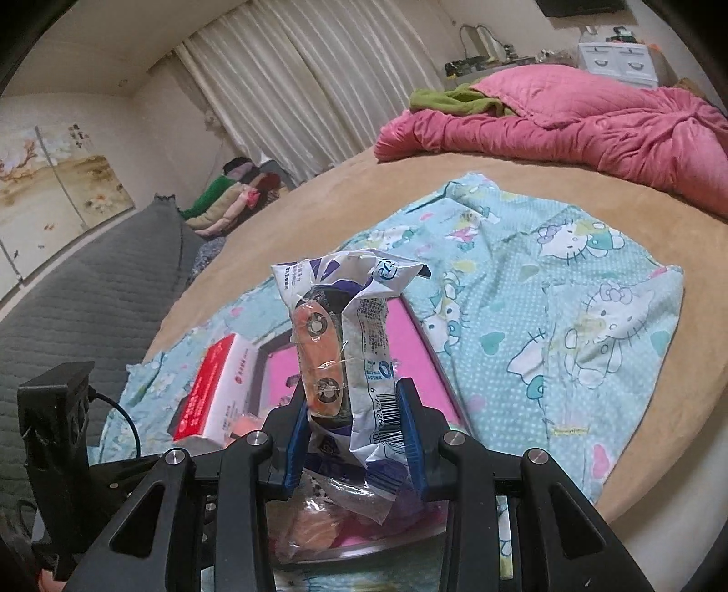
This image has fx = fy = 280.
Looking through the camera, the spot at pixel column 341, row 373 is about 0.10 m away.
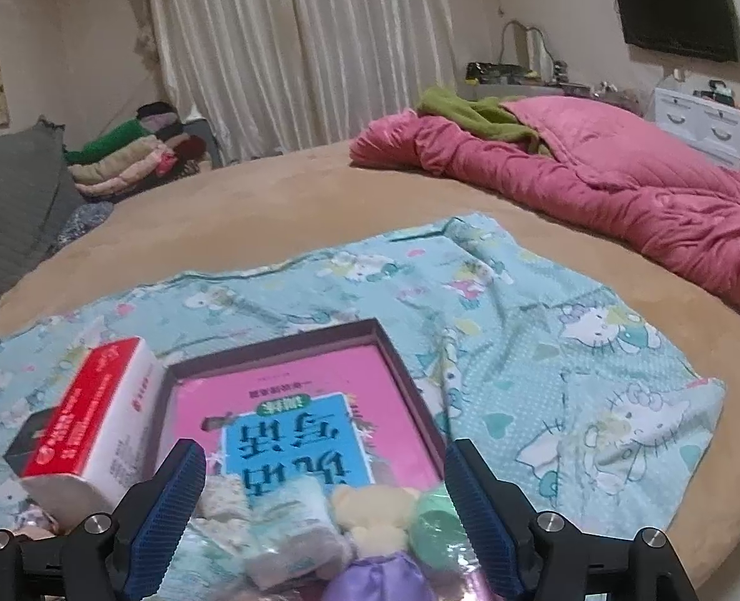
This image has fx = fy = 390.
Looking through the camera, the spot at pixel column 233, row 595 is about 0.15 m away.
